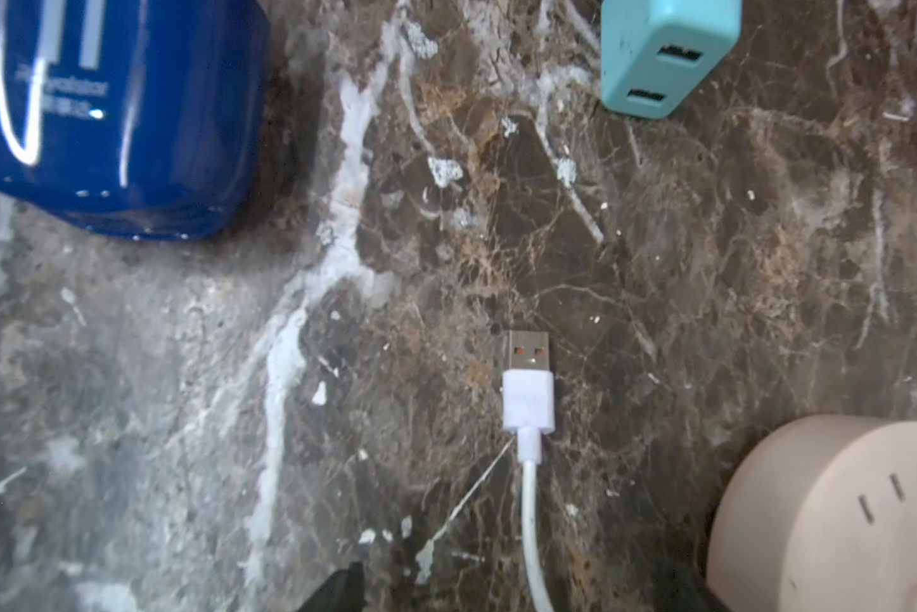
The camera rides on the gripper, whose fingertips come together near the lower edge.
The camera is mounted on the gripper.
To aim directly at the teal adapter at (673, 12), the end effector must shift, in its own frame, up.
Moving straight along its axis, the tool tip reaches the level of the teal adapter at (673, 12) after 6.9 centimeters.
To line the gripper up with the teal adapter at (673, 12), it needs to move 4.0 centimeters right.
